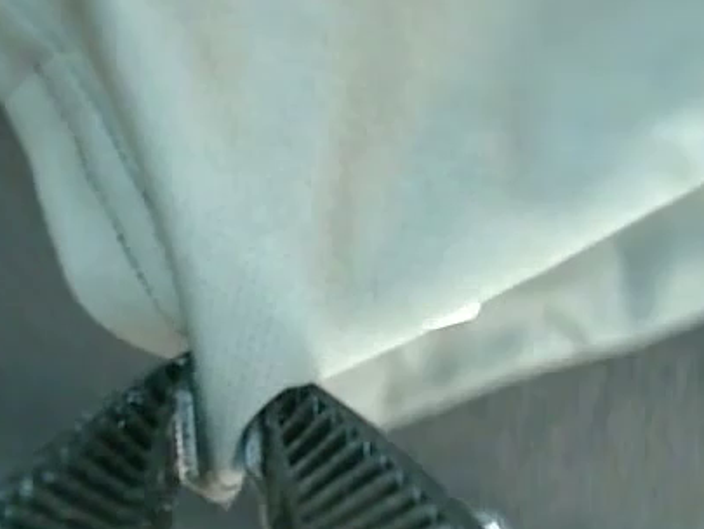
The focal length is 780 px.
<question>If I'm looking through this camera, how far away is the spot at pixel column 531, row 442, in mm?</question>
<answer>About 247 millimetres.</answer>
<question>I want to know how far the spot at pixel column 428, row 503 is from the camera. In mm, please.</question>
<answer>About 101 millimetres.</answer>
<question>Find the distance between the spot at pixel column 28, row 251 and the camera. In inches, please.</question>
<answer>About 8.0 inches.</answer>
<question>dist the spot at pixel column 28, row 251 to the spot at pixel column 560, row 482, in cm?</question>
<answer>About 17.6 centimetres.</answer>
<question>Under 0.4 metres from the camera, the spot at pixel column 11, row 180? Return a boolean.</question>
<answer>True</answer>
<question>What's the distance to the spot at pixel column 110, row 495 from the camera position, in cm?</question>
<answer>About 10.2 centimetres.</answer>
